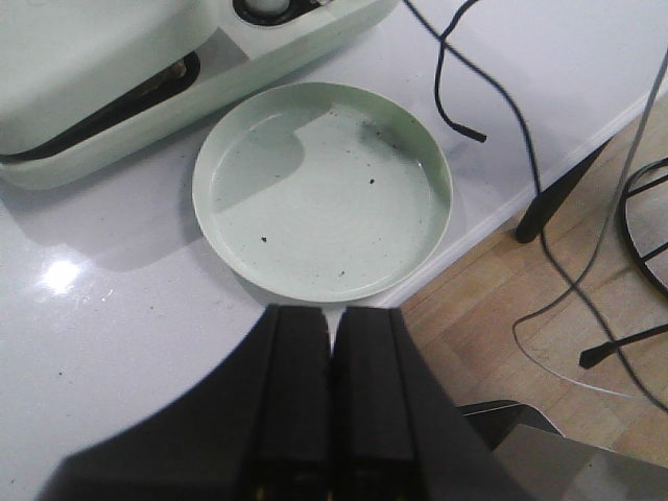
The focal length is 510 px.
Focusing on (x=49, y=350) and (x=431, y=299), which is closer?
(x=49, y=350)

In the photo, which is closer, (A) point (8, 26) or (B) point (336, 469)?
(B) point (336, 469)

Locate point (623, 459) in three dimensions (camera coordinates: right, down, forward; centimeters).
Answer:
(34.0, 27.4, 60.7)

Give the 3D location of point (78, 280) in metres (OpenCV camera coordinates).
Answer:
(-0.167, 0.035, 0.337)

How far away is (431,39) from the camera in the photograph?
46.9 cm

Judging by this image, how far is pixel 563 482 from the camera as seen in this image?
0.650 metres

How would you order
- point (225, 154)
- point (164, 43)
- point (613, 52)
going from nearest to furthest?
point (164, 43) → point (225, 154) → point (613, 52)

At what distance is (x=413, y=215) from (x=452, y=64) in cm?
16.6

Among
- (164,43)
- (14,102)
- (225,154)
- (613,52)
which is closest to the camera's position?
(14,102)

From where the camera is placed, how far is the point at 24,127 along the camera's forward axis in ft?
0.933

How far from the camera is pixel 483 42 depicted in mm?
472

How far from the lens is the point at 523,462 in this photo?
0.758 m

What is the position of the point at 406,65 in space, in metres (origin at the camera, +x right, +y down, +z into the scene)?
(0.063, -0.142, 0.451)

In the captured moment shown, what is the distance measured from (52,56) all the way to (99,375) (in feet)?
0.607

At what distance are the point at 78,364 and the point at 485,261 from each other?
3.432ft

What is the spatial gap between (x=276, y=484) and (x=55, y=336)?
301 millimetres

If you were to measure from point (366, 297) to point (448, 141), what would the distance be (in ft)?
0.515

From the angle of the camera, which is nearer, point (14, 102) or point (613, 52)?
point (14, 102)

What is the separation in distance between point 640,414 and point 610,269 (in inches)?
13.02

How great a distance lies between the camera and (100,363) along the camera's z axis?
31.4 cm

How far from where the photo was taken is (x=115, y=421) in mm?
299

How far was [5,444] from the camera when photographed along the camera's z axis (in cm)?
28.9

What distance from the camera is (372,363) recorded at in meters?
0.090
